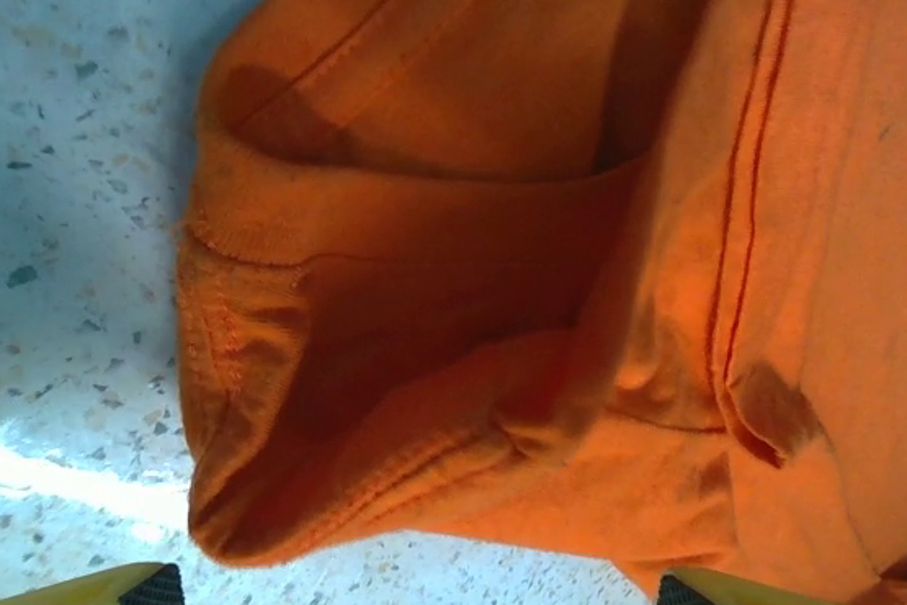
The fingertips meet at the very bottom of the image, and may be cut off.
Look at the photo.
**What would it take, sideways and vertically, for the arm to point at the cloth @ (553, 267)? Report lengths in mm. Reply in plain English.**
29 millimetres right and 29 millimetres up, roughly.

**Distance the end effector must still advance to draw level with the cloth @ (553, 267)? Report lengths in mm. Reply in plain English.**
64 millimetres from the fingertips.

